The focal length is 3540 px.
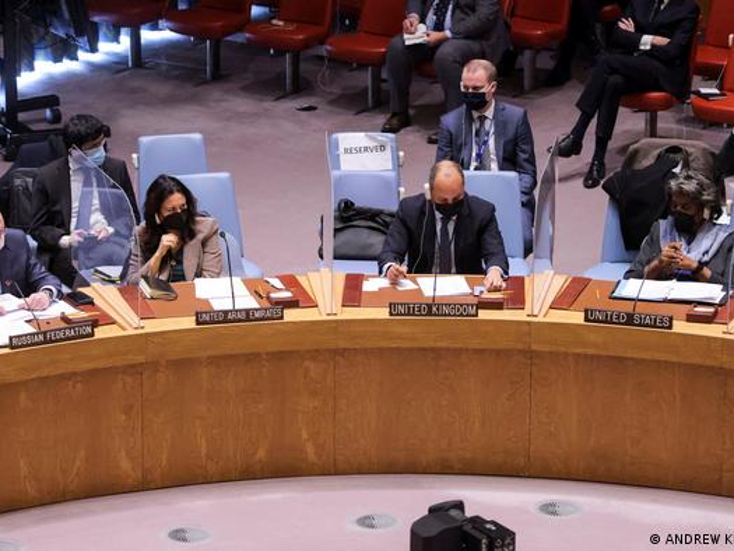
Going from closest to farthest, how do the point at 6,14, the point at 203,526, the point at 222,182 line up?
the point at 203,526 < the point at 222,182 < the point at 6,14

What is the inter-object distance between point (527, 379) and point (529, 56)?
10.8 metres

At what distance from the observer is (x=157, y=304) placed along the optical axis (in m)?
12.8

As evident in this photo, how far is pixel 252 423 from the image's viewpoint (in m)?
12.7

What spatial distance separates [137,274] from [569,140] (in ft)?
24.9

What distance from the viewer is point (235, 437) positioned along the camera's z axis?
1275 cm

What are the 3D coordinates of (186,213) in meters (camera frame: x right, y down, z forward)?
(-0.70, -0.24, 13.75)

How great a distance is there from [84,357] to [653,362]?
2034 mm

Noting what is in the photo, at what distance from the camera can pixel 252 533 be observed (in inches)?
479

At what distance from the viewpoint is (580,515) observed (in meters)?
12.4

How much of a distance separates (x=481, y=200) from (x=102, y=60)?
11374 mm

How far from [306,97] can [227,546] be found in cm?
1212

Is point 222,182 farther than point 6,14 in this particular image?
No

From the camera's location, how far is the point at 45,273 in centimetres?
1348

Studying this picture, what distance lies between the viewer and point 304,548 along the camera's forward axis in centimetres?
1198

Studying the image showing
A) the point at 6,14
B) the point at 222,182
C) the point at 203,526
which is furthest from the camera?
the point at 6,14

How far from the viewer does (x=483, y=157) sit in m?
17.0

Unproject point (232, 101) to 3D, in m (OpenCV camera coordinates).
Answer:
(-0.90, -1.16, 23.68)

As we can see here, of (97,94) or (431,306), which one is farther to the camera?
(97,94)

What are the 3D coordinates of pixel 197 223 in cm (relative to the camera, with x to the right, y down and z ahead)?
(-66, -21, 1386)

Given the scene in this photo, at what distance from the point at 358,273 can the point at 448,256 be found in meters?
0.46

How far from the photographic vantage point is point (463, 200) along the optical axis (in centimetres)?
1426
